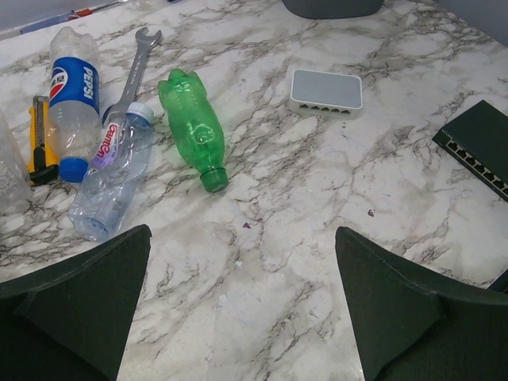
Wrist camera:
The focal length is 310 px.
Query: Looking at this photo, which side of the yellow utility knife @ (43,167) holds the green bottle @ (196,130), right or left?
Result: right
Query: Using top-left origin pixel coordinates, which of the wrench @ (145,41) or the green bottle @ (196,130) has the maximum vertical coordinate?
Result: the green bottle
Query: Ignoring the half of the frame that the yellow utility knife @ (43,167) is missing from, which half remains to look at, right or left?
Result: left
Query: Which thirds line would the wrench @ (145,41) have to cross the centre of the frame to reach: left or right?
Result: right
